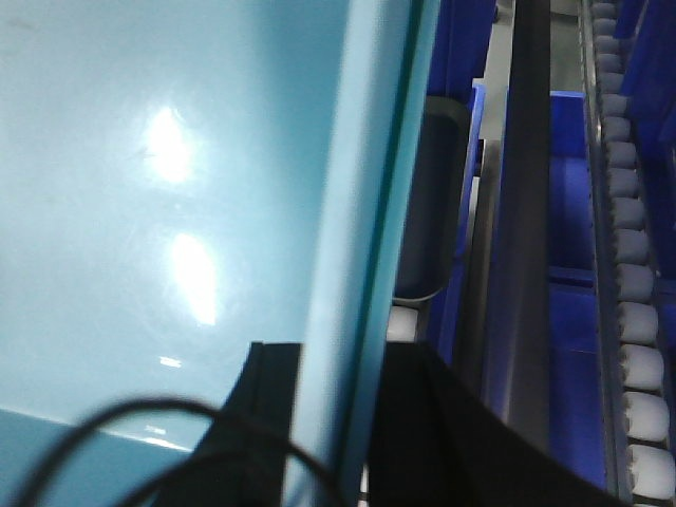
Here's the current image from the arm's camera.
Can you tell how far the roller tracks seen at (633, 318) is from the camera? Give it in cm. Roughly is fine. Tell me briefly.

Looks like 38 cm.

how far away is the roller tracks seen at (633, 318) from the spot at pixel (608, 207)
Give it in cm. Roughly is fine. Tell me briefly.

It's about 11 cm.

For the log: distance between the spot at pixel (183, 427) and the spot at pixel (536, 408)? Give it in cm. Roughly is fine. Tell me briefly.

Just about 21 cm.

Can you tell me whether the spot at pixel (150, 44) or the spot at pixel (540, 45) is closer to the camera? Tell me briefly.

Closer: the spot at pixel (150, 44)

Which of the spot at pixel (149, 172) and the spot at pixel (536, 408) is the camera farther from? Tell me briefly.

The more distant is the spot at pixel (536, 408).

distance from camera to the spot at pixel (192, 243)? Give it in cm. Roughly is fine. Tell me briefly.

Its depth is about 17 cm.

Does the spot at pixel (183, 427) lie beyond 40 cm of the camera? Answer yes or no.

no

